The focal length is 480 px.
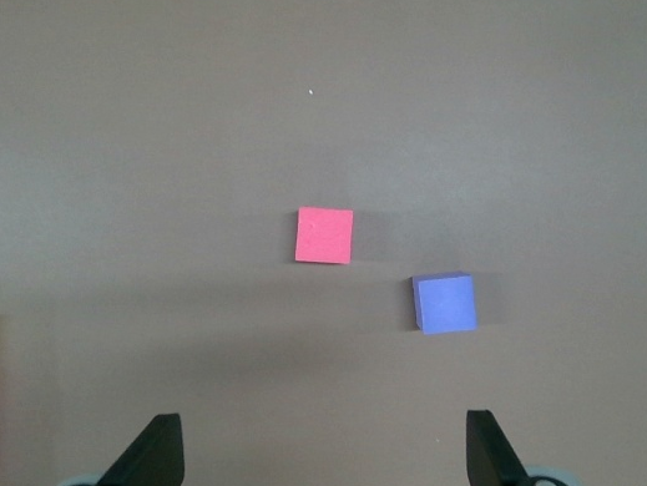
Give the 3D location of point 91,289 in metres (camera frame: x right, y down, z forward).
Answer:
(-0.281, 0.057, 0.605)

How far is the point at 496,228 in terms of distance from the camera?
57.2cm

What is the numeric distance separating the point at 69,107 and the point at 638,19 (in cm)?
69.6

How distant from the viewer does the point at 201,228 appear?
0.59m

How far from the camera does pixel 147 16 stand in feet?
1.94

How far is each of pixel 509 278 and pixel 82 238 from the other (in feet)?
1.71

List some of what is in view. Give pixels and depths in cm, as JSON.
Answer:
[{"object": "loose red cube", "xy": [325, 234], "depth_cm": 52.7}]

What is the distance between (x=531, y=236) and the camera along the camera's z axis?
1.868 ft

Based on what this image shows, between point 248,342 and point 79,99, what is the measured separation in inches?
14.08

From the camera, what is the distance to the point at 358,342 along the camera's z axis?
0.59 m

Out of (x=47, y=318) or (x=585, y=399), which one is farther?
(x=47, y=318)

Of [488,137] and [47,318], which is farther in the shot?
[47,318]

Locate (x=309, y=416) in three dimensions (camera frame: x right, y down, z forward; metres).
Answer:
(-0.016, 0.214, 0.593)

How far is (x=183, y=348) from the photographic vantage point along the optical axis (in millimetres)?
600

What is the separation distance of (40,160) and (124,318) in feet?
0.71

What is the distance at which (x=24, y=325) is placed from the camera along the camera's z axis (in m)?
0.61

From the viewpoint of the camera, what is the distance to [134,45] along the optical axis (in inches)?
23.35
